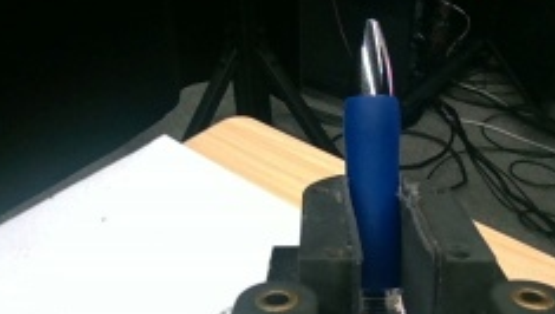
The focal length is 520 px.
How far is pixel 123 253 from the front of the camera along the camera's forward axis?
38.7 centimetres

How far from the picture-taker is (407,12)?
4.428 ft

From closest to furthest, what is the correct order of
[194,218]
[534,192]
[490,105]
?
[194,218]
[534,192]
[490,105]

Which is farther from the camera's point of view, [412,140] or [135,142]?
[412,140]

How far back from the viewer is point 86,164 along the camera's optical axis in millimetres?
1319

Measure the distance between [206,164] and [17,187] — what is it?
939mm

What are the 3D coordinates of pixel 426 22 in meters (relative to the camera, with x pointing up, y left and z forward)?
(0.421, -0.469, 1.600)

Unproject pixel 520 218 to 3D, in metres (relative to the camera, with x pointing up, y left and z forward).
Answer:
(-0.156, -0.620, 1.245)

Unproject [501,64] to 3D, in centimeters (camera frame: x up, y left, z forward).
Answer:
(30.5, -74.3, 165.2)

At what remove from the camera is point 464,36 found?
1761 millimetres

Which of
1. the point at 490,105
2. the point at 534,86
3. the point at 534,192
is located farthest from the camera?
the point at 490,105

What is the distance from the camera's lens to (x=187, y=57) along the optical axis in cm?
154.8

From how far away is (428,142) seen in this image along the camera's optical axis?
152.6 cm

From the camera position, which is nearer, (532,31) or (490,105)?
(532,31)

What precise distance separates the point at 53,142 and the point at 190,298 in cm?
102.9

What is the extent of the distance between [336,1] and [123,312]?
120.3cm

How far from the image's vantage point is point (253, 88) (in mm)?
1467

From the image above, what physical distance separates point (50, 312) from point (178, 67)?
115.1 centimetres

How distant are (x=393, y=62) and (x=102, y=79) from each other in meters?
0.77

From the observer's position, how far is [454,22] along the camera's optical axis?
172.2 centimetres

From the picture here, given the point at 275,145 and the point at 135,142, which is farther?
the point at 135,142

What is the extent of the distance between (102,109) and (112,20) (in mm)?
217

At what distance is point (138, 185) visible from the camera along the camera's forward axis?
0.45 metres
